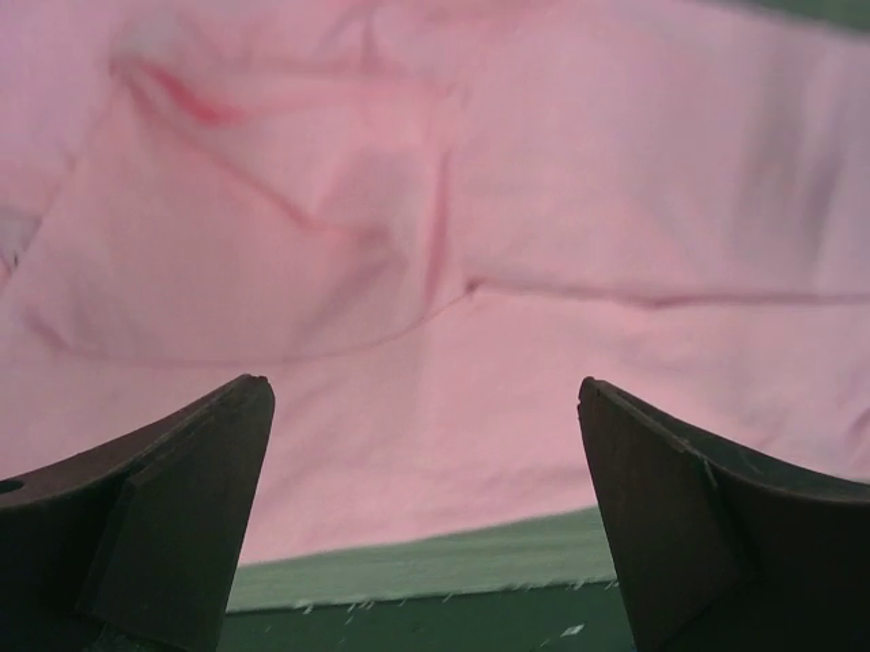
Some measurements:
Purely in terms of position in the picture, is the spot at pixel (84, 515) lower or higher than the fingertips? lower
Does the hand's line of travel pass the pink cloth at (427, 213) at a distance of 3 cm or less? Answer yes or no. no
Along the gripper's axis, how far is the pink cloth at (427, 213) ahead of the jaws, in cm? 14.1 cm
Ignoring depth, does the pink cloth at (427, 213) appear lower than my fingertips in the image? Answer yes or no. no
